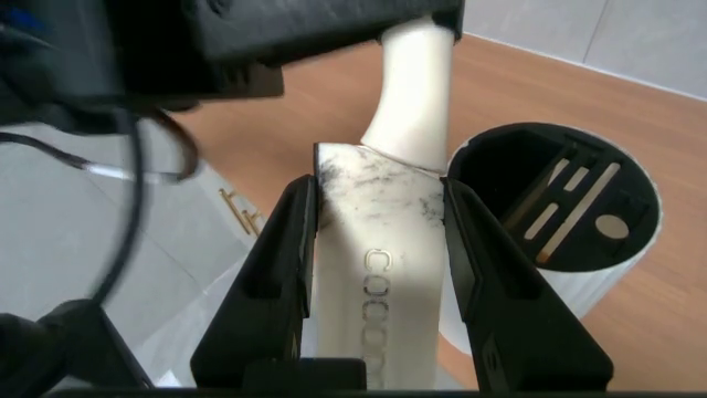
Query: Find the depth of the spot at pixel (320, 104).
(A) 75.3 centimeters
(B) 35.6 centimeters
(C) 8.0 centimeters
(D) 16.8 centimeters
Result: (A)
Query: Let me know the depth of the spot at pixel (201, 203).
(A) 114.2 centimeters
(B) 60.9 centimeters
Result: (A)
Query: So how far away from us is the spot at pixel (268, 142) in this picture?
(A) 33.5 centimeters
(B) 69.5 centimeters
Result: (B)
